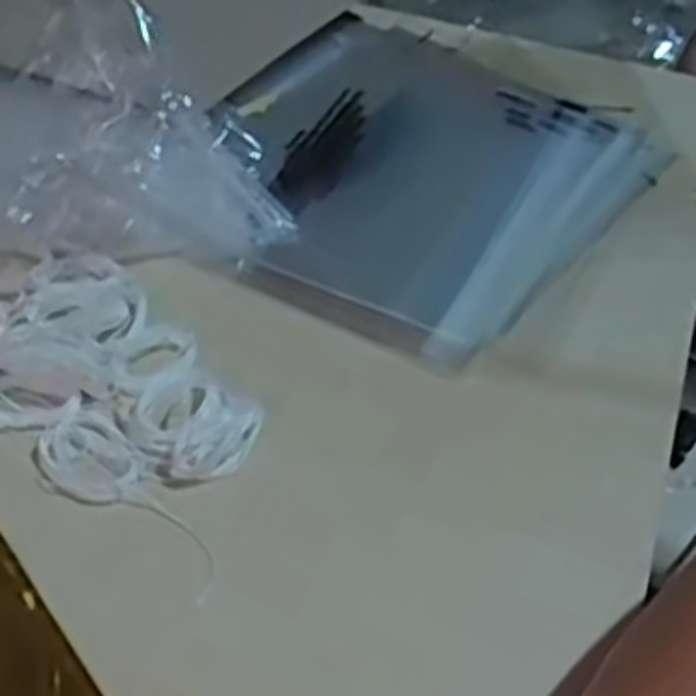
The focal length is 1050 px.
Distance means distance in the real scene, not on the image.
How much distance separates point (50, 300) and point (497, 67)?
1.060ft

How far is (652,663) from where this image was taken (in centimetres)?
34.6

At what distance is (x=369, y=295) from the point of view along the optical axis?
1.734 ft

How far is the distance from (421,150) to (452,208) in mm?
45

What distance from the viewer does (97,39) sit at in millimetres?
538

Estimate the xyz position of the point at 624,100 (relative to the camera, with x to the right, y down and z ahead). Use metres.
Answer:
(0.161, -0.145, 0.648)

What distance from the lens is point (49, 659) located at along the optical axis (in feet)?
1.25

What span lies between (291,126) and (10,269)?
0.18 meters

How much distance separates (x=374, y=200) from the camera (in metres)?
0.58

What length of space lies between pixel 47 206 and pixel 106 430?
0.12m

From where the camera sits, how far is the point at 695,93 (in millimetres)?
668

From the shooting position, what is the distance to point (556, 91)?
64.9 cm

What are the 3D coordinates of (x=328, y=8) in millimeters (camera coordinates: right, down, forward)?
(-15, -227, 722)

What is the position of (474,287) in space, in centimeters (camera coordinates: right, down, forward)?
(6.2, -3.0, 54.1)

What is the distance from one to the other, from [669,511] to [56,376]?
581mm

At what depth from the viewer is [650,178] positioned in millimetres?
609

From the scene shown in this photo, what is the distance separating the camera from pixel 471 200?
592 millimetres
